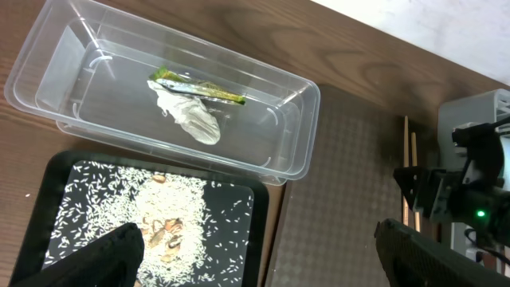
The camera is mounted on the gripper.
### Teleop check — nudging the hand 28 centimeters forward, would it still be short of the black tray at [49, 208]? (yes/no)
no

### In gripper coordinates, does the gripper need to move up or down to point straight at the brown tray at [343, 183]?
down

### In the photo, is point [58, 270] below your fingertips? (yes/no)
yes

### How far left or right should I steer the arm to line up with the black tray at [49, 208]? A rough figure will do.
25 centimeters to the left

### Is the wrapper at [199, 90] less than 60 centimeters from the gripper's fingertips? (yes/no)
yes

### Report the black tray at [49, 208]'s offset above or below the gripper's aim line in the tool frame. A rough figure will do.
13 centimeters down

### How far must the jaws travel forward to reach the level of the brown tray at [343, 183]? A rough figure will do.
30 centimeters

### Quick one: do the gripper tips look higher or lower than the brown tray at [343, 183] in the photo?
lower

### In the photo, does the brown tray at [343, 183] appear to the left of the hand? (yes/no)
no

